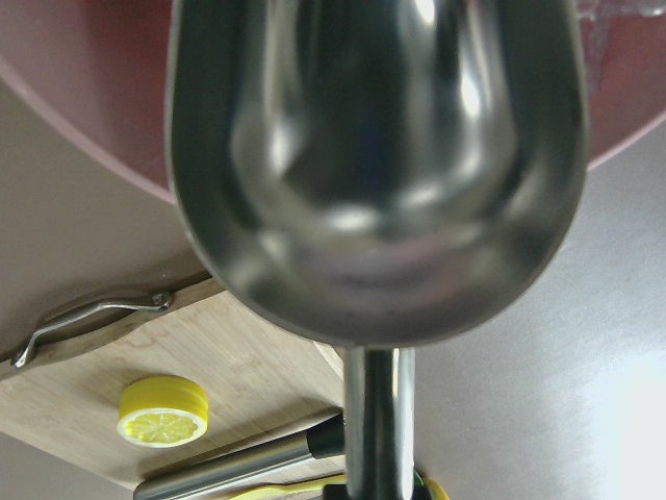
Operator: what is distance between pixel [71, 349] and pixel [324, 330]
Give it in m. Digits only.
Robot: 0.250
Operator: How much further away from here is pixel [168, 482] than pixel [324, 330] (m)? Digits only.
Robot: 0.291
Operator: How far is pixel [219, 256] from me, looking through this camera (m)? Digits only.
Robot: 0.125
